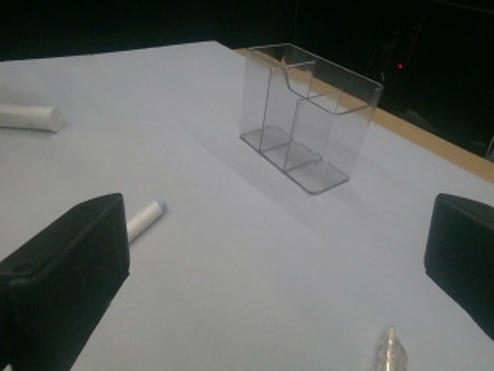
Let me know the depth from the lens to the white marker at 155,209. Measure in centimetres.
Its depth is about 27.2 cm.

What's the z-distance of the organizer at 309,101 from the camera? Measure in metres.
It's about 0.288 m away.

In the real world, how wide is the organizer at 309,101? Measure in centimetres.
Around 12.8 cm across.

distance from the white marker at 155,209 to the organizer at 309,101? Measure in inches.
Estimated: 6.2 in.

